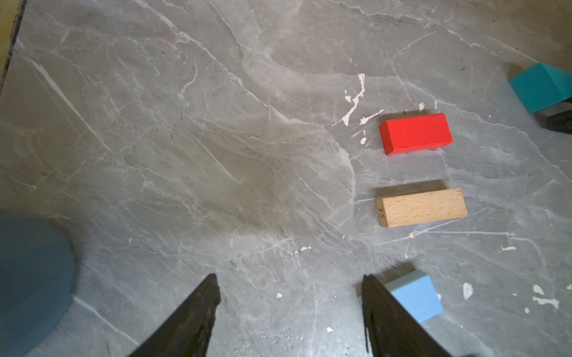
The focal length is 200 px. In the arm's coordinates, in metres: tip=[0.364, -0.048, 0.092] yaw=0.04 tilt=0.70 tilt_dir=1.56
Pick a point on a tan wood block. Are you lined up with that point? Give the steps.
Tan wood block: pixel (416, 208)
Where the gripper would land if lowered vertically: (283, 258)
Error right in the picture ≈ 0.117 m
Error up in the picture ≈ 0.038 m
Picture right, in the arm's axes = (cos(yaw), sin(yaw)) = (cos(0.04), sin(0.04)) = (0.999, 0.040)
Picture up, in the arm's axes = (-sin(yaw), cos(yaw)) = (-0.040, 0.999)
Move = error right × picture right + error up × picture up = 0.117 × (0.999, 0.040) + 0.038 × (-0.040, 0.999) = (0.115, 0.043) m
Goal = tip + move = (0.364, -0.048) + (0.115, 0.043) = (0.479, -0.005) m
Distance to move = √(0.115² + 0.043²) = 0.123 m
Lined up (within 0.02 m)? 0.123 ≥ 0.02, so no
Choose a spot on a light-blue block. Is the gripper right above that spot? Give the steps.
Light-blue block: pixel (412, 289)
Where the gripper would land if lowered vertically: (283, 258)
Error right in the picture ≈ 0.104 m
Error up in the picture ≈ -0.021 m
Picture right, in the arm's axes = (cos(yaw), sin(yaw)) = (cos(0.04), sin(0.04)) = (0.999, 0.040)
Picture up, in the arm's axes = (-sin(yaw), cos(yaw)) = (-0.040, 0.999)
Move = error right × picture right + error up × picture up = 0.104 × (0.999, 0.040) + (-0.021) × (-0.040, 0.999) = (0.105, -0.017) m
Goal = tip + move = (0.364, -0.048) + (0.105, -0.017) = (0.469, -0.065) m
Distance to move = √(0.105² + (-0.017)²) = 0.106 m
Lined up (within 0.02 m)? 0.106 ≥ 0.02, so no
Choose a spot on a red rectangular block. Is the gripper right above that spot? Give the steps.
Red rectangular block: pixel (416, 133)
Where the gripper would land if lowered vertically: (283, 258)
Error right in the picture ≈ 0.125 m
Error up in the picture ≈ 0.105 m
Picture right, in the arm's axes = (cos(yaw), sin(yaw)) = (cos(0.04), sin(0.04)) = (0.999, 0.040)
Picture up, in the arm's axes = (-sin(yaw), cos(yaw)) = (-0.040, 0.999)
Move = error right × picture right + error up × picture up = 0.125 × (0.999, 0.040) + 0.105 × (-0.040, 0.999) = (0.121, 0.110) m
Goal = tip + move = (0.364, -0.048) + (0.121, 0.110) = (0.485, 0.062) m
Distance to move = √(0.121² + 0.110²) = 0.164 m
Lined up (within 0.02 m)? 0.164 ≥ 0.02, so no
